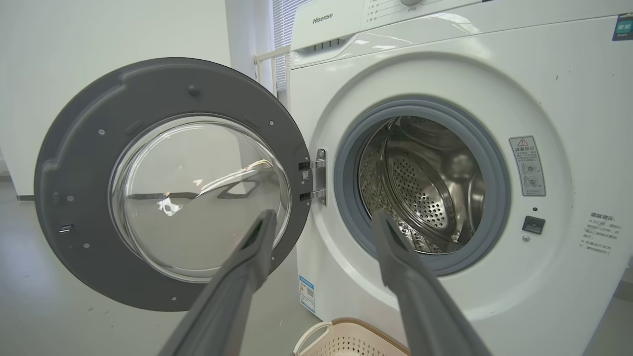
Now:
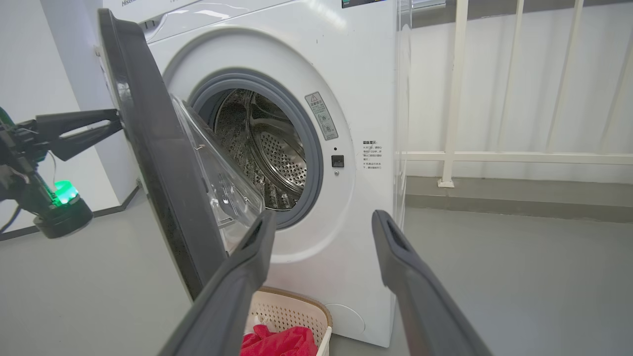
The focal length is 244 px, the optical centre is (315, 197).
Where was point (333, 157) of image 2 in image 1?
[528, 218]
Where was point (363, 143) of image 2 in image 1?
[590, 215]
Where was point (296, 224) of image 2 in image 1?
[440, 277]
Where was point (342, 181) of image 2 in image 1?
[532, 250]
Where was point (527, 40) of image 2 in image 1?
out of view
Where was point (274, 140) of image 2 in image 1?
[408, 166]
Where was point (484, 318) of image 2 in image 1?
out of view
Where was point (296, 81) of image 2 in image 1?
[504, 119]
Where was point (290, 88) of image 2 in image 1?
[491, 126]
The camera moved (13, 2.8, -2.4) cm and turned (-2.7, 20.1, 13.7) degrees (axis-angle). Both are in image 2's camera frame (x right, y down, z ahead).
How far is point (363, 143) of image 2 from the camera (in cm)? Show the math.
In image 1: (590, 215)
Lens distortion: too large to triangulate
Depth by eye ≈ 38.9 cm
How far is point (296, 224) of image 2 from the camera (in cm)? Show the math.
In image 1: (440, 277)
Lens distortion: small
Corrected for the turn = (440, 277) rotated by (2.7, -20.1, -13.7) degrees = (357, 238)
Shift in x = 357 - 296 = 61 px
Pixels from centre = 357 - 315 = 42 px
Depth = (focal length · move right - pixels from centre · move ahead) / shift = (244 · 13 - 42 · (-2.4)) / 61 = (3172 - (-100.8)) / 61 = 3272.8 / 61 = 53.7 cm
